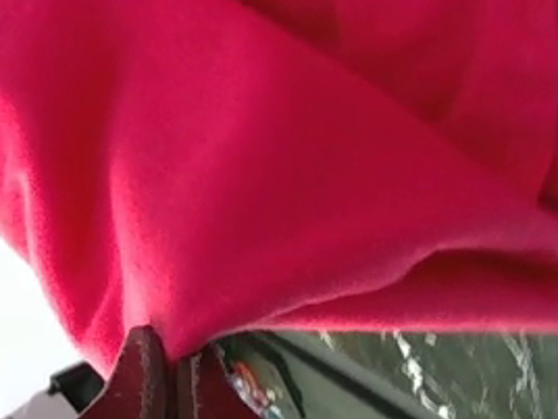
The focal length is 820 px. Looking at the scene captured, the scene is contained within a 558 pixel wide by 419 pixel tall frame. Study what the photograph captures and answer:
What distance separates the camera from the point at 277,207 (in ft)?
0.522

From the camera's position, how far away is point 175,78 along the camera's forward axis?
18.1cm

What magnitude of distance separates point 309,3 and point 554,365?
0.170m

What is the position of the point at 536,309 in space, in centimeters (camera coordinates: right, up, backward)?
(6.9, -2.7, -22.9)

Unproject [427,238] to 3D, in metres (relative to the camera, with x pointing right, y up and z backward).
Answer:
(0.031, -0.006, -0.179)

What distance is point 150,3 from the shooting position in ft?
0.655

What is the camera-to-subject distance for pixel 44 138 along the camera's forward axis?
17.0 cm

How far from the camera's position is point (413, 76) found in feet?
0.849

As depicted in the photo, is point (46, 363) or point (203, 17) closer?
point (203, 17)

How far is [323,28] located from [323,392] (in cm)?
35.5

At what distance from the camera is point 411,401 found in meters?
0.466

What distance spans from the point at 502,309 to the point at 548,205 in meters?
0.043

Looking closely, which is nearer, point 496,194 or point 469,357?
point 496,194

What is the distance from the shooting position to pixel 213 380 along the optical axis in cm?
11.1

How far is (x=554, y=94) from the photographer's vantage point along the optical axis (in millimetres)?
227

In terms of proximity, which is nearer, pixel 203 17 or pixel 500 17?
pixel 203 17

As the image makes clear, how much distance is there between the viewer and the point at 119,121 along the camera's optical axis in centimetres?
17.5

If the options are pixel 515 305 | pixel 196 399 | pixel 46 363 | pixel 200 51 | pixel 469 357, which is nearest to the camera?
pixel 196 399

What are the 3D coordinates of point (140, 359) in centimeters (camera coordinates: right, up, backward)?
(-2.1, -2.2, -11.9)

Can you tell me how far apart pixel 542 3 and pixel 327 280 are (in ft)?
0.341

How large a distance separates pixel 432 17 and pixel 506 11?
0.085ft

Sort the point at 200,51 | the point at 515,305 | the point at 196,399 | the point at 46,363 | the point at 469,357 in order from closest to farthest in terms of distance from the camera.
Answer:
the point at 196,399 < the point at 200,51 < the point at 515,305 < the point at 469,357 < the point at 46,363

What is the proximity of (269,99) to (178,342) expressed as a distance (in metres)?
0.063
